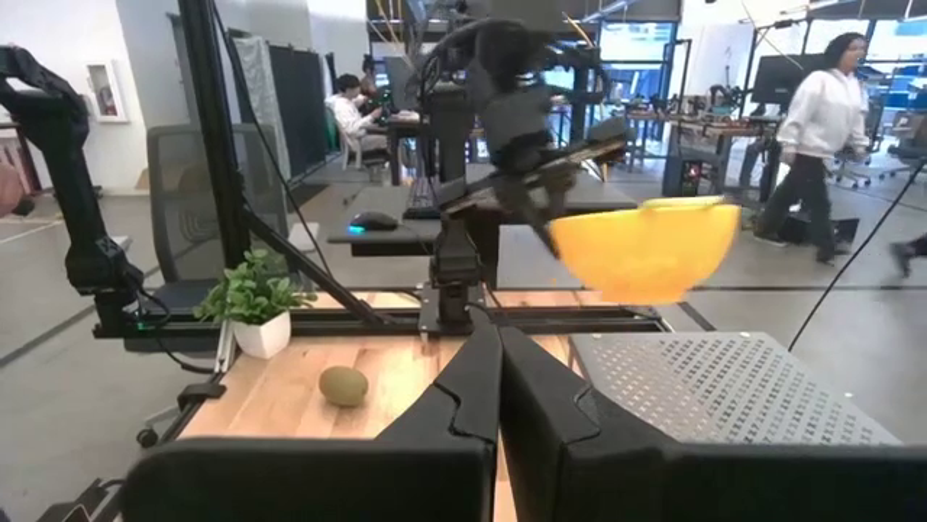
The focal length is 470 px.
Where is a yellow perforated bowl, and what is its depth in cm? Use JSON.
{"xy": [642, 253], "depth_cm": 34.7}
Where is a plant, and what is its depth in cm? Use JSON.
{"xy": [252, 296], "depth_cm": 72.7}
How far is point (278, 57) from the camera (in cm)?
570.2
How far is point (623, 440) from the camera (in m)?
0.06
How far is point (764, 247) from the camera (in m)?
3.95
